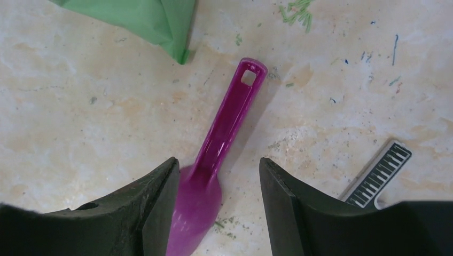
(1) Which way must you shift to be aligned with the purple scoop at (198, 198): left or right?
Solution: left
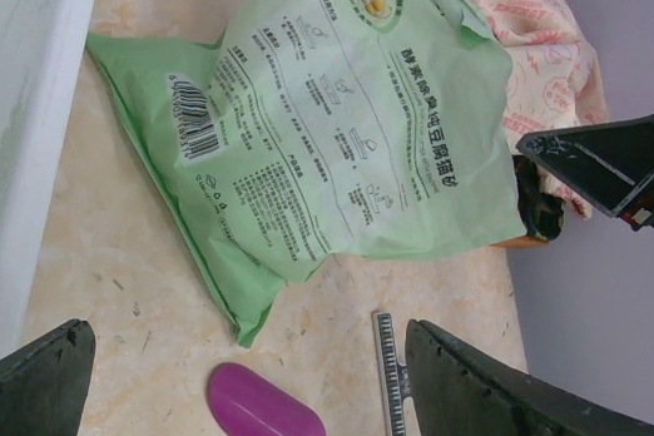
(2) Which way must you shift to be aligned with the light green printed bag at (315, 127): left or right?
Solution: right
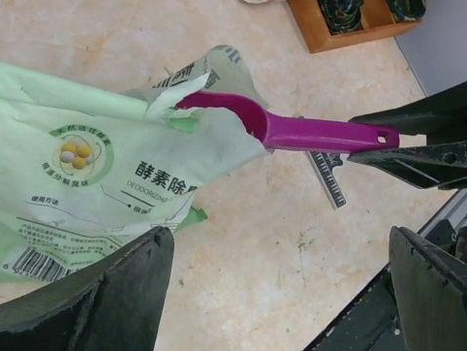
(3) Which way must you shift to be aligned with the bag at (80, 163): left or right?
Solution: left
